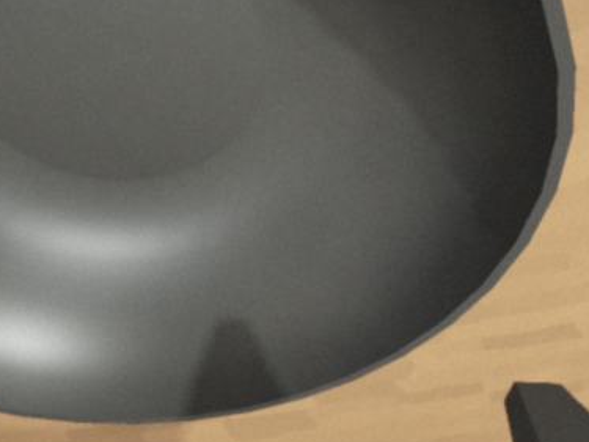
Comparing the spot at pixel (542, 8) and the bowl seen at (123, 98), the more distant object is the bowl seen at (123, 98).
By my estimate, the spot at pixel (534, 32) is 0.145 meters from the camera.
Measured from the camera, the spot at pixel (259, 41) is 0.187 meters away.
The camera's distance to the spot at pixel (151, 263) comes out to 0.232 meters.
The camera is separated from the spot at pixel (162, 302) by 0.235 meters.
The real-world distance between the spot at pixel (65, 414) and the bowl seen at (123, 98) is approximately 0.093 meters.
In camera coordinates, the spot at pixel (65, 414) has a depth of 0.225 meters.
